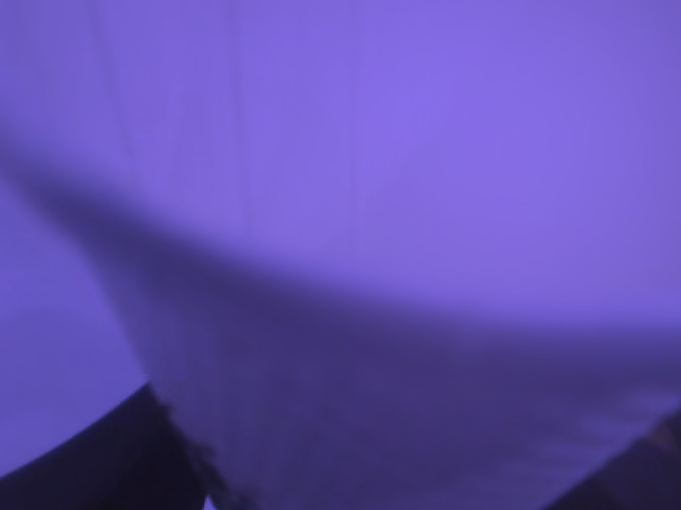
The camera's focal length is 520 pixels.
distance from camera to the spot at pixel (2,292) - 36.4 centimeters
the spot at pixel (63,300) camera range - 36.9 centimeters
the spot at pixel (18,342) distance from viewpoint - 33.8 centimeters
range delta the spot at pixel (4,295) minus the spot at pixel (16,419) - 6.2 centimeters
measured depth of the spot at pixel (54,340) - 34.3 centimeters
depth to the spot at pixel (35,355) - 33.3 centimeters
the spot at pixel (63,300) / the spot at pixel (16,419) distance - 9.2 centimeters
